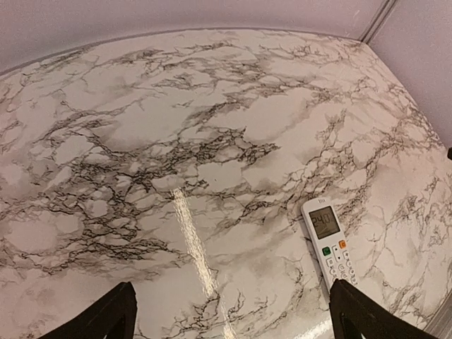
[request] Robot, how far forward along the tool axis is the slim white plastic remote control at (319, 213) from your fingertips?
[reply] 17.8 cm.
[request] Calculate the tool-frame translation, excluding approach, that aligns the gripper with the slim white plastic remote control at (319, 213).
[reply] You'd move 11.1 cm right and 7.5 cm down.
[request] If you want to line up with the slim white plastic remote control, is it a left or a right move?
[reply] Right, I think.
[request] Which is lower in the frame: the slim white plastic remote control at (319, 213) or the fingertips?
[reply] In the frame, the fingertips appear lower than the slim white plastic remote control at (319, 213).
